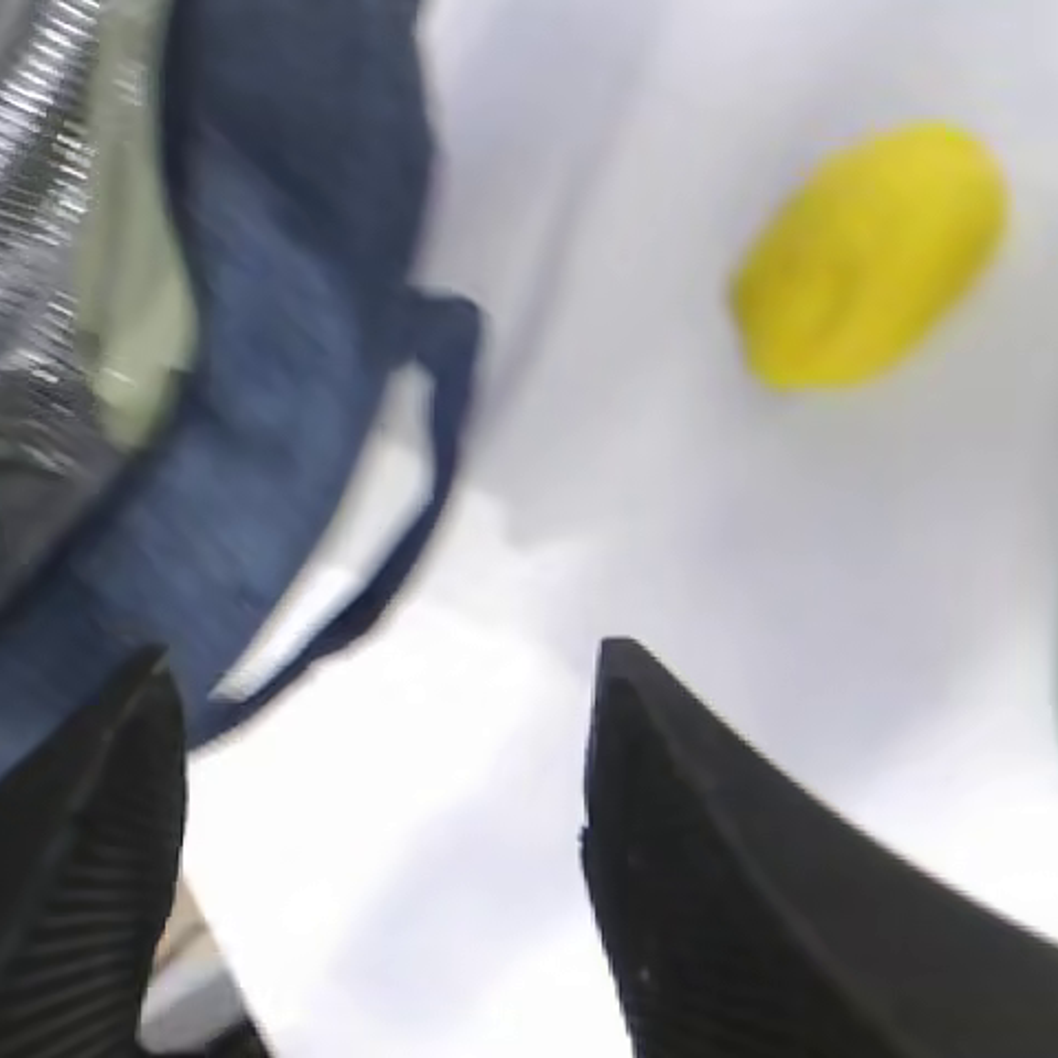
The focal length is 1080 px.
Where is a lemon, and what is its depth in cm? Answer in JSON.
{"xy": [867, 252], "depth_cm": 25.0}
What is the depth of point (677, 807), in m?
0.087
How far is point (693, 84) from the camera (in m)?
0.318
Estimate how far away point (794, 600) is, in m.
0.283
